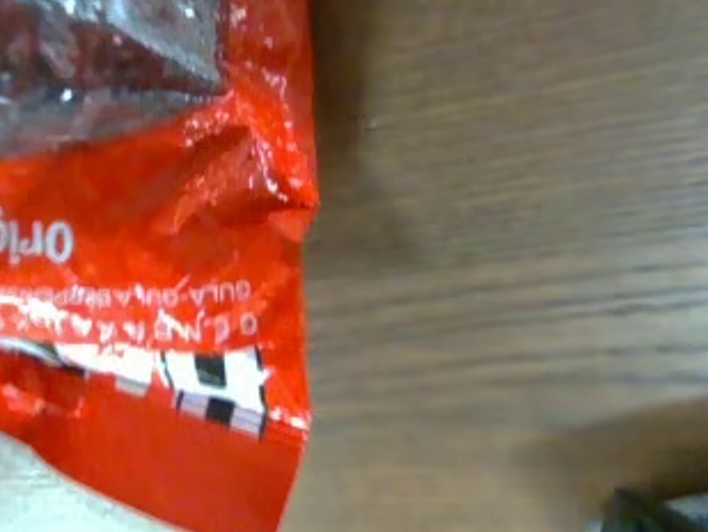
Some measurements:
Question: Given 7 centimeters, is the spot at (216, 264) nearer the camera than that?
(A) Yes (B) No
Answer: (B) No

Question: Please tell me the depth of the spot at (438, 90) as seen from the camera.
(A) 9.0 centimeters (B) 12.6 centimeters
Answer: (B) 12.6 centimeters

Question: Do you think the spot at (486, 450) or the spot at (106, 423) is closer to the camera?
(A) the spot at (486, 450) (B) the spot at (106, 423)
Answer: (B) the spot at (106, 423)

Question: How far is the spot at (587, 510) from where the picture was taken?
(A) 16.9 centimeters (B) 9.0 centimeters (C) 31.8 centimeters
Answer: (A) 16.9 centimeters

Question: How far does the spot at (170, 212) sit from the spot at (587, 510)?
(A) 11.5 centimeters (B) 21.7 centimeters
Answer: (A) 11.5 centimeters

Question: Camera-to-spot at (170, 115) range?
(A) 5.4 centimeters (B) 43.1 centimeters (C) 10.7 centimeters (D) 21.5 centimeters
Answer: (C) 10.7 centimeters

Question: Distance from camera to the spot at (170, 212): does it exceed 5 centimeters?
(A) No (B) Yes
Answer: (B) Yes

